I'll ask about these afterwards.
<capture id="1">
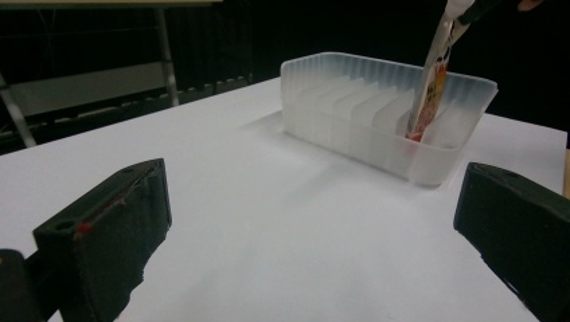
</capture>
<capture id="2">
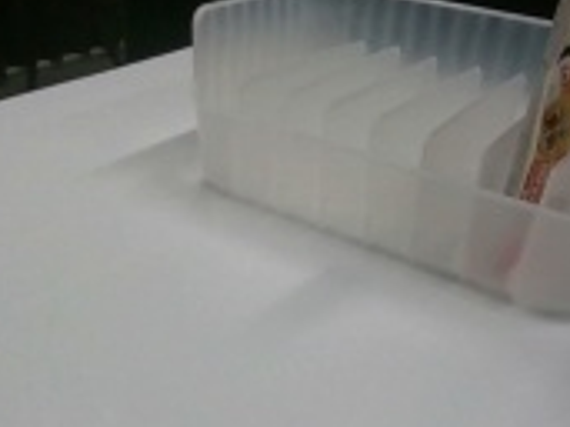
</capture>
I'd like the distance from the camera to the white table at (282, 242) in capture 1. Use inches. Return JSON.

{"answer_in": 9.4}

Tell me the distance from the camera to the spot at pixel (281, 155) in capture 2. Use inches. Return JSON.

{"answer_in": 14.1}

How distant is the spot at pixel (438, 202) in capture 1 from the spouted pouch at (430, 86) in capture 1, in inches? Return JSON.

{"answer_in": 4.5}

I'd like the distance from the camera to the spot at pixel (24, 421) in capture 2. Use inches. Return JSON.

{"answer_in": 9.3}

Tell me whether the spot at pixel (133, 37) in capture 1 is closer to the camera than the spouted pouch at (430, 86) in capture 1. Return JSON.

{"answer": false}

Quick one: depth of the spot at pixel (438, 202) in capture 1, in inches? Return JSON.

{"answer_in": 11.4}

